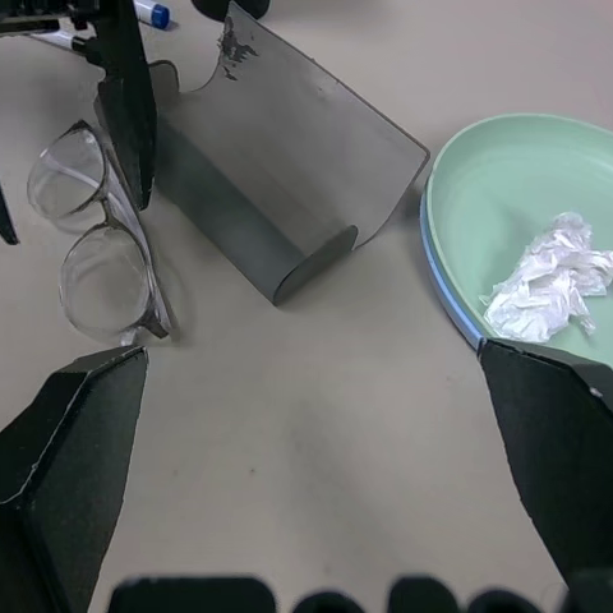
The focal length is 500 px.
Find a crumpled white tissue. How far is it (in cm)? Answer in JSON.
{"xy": [554, 273], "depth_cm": 23.9}
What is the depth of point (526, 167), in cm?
29.3
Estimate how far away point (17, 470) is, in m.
0.06
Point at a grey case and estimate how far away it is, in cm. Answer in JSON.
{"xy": [275, 167], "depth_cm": 25.7}
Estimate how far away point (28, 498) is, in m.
0.06
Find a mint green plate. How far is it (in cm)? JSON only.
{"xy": [492, 167], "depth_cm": 28.9}
